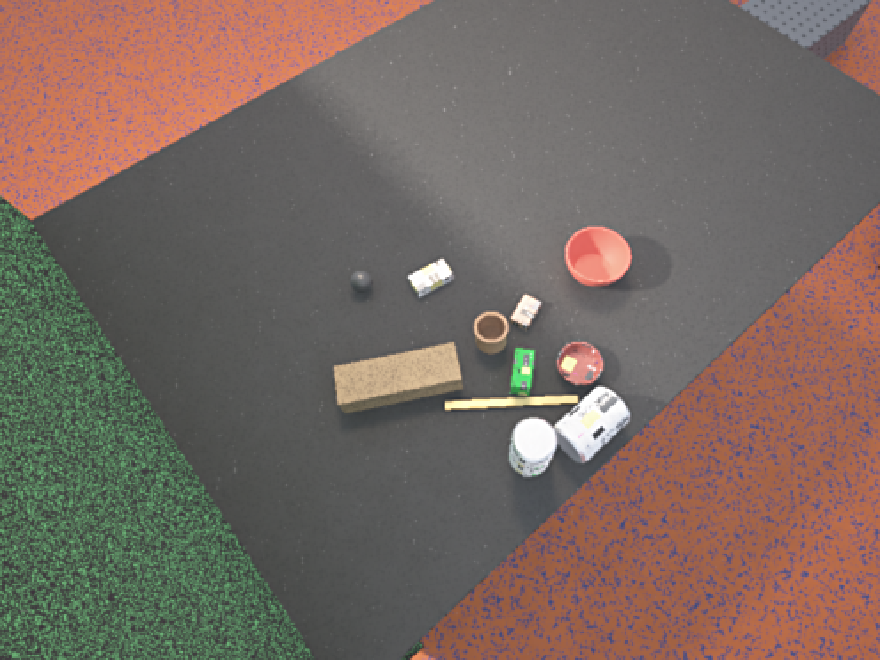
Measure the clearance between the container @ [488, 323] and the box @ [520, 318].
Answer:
20 millimetres
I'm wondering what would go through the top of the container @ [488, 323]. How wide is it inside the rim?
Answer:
49 millimetres
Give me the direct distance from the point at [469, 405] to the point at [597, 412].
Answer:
217 millimetres
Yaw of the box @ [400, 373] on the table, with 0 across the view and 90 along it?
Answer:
10 deg
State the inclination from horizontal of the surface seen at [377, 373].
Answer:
0 deg
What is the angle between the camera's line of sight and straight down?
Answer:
26 deg
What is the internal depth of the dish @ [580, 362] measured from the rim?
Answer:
21 millimetres
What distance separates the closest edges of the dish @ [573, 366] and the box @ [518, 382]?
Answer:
42 millimetres
